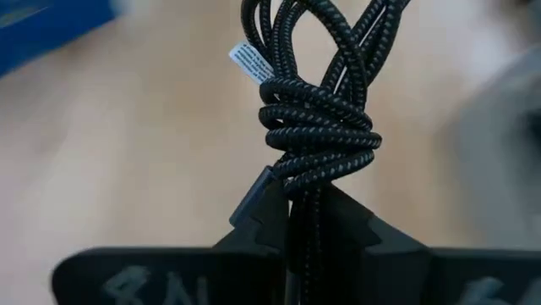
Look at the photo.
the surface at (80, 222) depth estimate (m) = 0.175
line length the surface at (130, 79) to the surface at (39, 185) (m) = 0.100
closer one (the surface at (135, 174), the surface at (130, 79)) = surface at (135, 174)
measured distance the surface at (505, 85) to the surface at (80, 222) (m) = 0.398
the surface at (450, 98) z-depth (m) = 0.264
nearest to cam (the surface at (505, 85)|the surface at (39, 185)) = surface at (39, 185)
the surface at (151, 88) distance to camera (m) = 0.222
